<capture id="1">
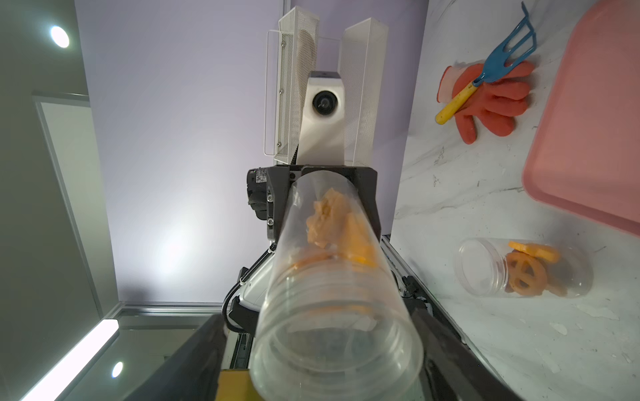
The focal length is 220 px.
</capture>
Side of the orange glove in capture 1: right.
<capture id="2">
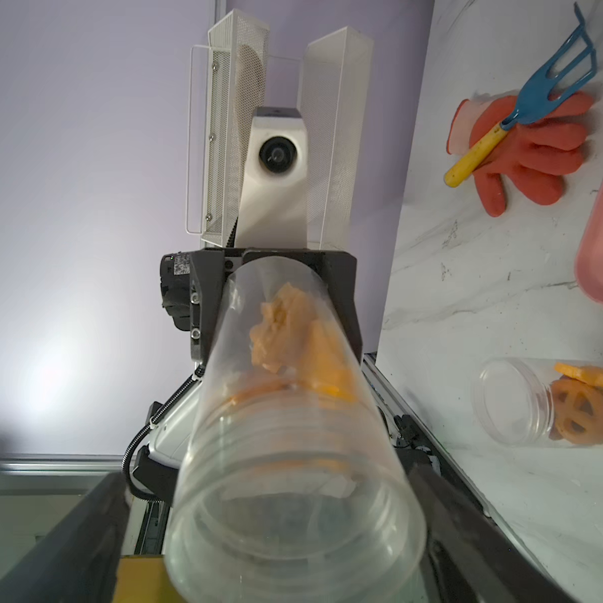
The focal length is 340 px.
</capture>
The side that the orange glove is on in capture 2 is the right.
